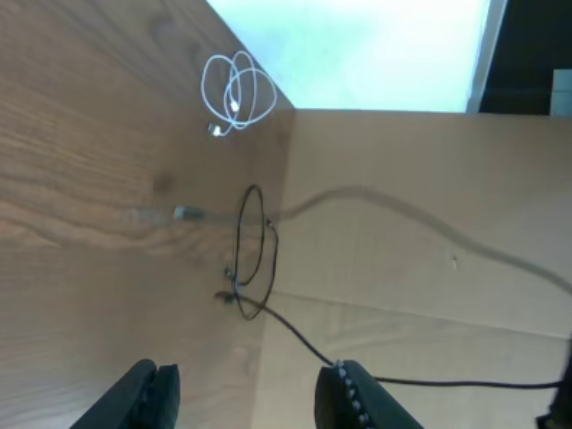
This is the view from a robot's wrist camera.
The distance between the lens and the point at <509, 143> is 93.3 centimetres.
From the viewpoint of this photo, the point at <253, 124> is 84.5 centimetres away.
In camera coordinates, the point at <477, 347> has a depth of 91.3 centimetres.
